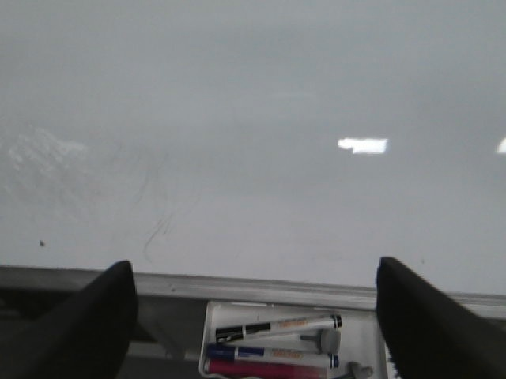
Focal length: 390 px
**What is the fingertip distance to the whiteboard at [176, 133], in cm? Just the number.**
19.6

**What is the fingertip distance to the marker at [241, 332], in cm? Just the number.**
34.7

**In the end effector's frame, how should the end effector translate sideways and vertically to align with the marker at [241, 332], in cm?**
left: 1.3, down: 24.0

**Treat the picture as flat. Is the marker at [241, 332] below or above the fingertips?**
below

